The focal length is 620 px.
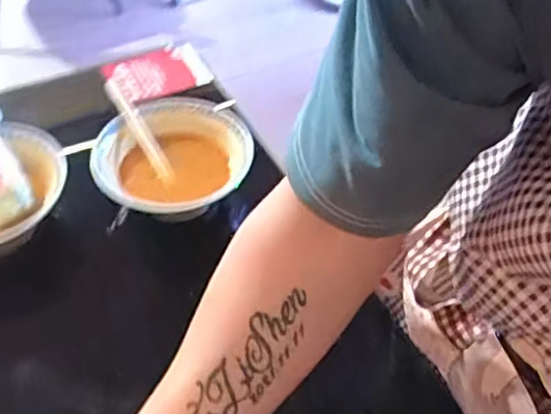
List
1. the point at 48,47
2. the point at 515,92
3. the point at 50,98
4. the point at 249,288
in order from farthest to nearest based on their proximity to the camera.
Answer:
1. the point at 48,47
2. the point at 50,98
3. the point at 249,288
4. the point at 515,92

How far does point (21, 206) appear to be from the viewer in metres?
0.695

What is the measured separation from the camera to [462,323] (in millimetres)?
511

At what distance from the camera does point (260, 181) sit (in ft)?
2.890

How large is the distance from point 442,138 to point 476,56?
48mm

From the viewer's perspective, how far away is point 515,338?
1.425 ft

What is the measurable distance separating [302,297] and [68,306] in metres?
0.487

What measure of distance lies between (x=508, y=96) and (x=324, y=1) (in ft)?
8.113

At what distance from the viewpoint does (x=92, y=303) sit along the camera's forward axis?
0.793 metres

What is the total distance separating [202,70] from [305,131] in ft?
2.091

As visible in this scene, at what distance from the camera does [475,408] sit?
20.69 inches

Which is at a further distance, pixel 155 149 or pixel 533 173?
pixel 155 149

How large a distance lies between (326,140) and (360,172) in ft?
0.102

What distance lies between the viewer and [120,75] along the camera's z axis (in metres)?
0.944

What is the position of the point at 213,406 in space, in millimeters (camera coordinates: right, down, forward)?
(-39, 125, 391)

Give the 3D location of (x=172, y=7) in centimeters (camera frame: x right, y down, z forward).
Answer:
(-38.8, -75.1, 235.6)

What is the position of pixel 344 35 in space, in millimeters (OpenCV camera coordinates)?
(38, -93, 340)

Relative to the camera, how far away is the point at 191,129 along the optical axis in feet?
2.644

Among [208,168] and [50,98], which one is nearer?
[208,168]

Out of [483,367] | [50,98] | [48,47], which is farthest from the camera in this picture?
[48,47]

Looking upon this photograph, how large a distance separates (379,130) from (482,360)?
266 mm

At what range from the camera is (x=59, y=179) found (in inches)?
27.79

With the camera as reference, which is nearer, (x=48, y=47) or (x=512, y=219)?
(x=512, y=219)
